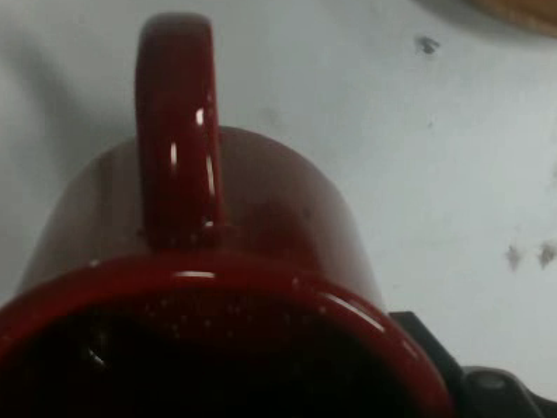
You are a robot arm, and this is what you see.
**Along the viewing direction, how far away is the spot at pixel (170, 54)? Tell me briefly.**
Roughly 12.0 centimeters from the viewpoint.

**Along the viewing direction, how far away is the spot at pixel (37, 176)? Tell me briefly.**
Roughly 25.2 centimeters from the viewpoint.

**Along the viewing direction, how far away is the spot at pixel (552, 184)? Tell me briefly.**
Roughly 27.6 centimeters from the viewpoint.

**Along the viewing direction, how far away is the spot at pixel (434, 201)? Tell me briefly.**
Roughly 27.1 centimeters from the viewpoint.

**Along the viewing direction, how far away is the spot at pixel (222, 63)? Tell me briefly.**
Roughly 25.7 centimeters from the viewpoint.

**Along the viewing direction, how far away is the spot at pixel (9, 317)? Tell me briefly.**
Roughly 11.4 centimeters from the viewpoint.

